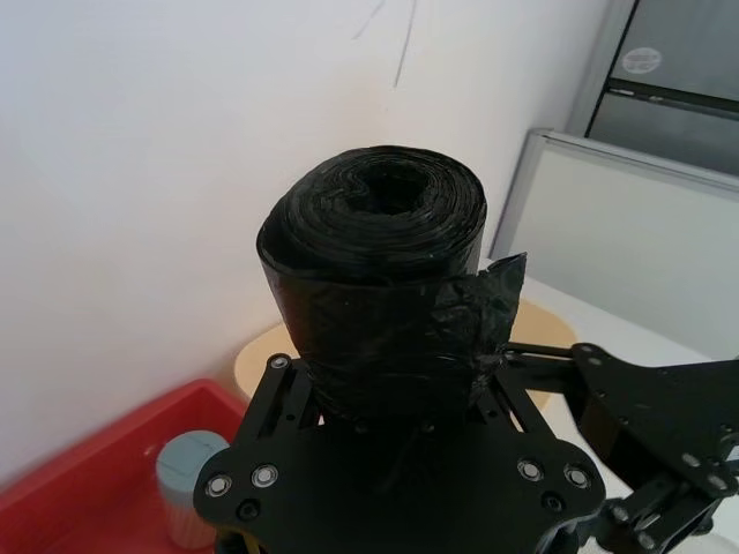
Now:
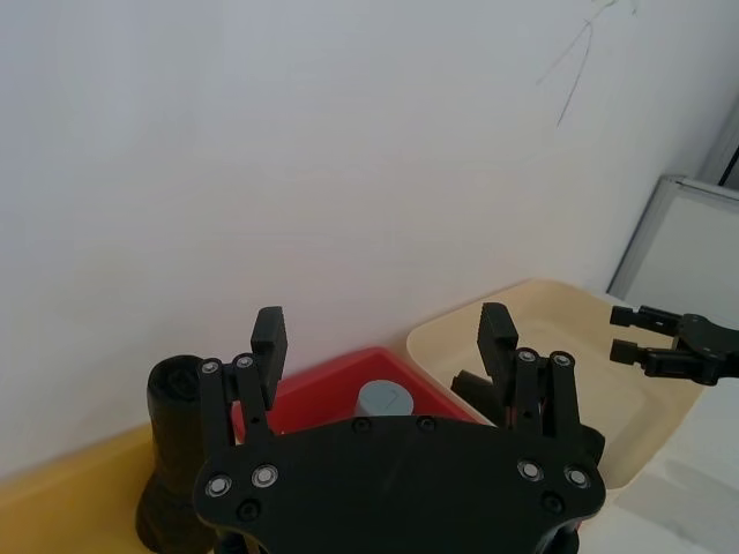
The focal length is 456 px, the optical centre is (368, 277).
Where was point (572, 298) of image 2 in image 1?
hidden
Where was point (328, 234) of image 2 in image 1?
[69, 265]
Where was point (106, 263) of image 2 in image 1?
out of view
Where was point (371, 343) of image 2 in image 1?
[194, 374]
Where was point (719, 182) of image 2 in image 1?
[586, 132]
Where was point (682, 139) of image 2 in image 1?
[546, 89]
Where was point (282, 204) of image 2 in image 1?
out of view
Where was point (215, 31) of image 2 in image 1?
out of view
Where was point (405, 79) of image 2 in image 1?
[134, 38]
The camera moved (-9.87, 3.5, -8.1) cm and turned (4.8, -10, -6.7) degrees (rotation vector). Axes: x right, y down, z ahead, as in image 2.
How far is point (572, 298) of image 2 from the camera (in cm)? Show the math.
In image 1: hidden, so can't triangulate
Depth by eye ≈ 70.8 cm
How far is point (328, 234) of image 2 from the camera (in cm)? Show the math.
In image 1: (69, 265)
Lens distortion: small
Without the rotation = (69, 265) rotated by (-4.8, 10, 6.7) degrees = (173, 275)
Parallax in x = 173 - 328 = -155 px
Pixels from centre = 173 - 368 = -195 px
Depth = (focal length * move right - pixels from centre * move ahead) / parallax = (456 * (-9.87) - (-195) * (-8.1)) / (-155) = (-4500.72 - 1579.5) / (-155) = -6080.22 / (-155) = 39.2 cm
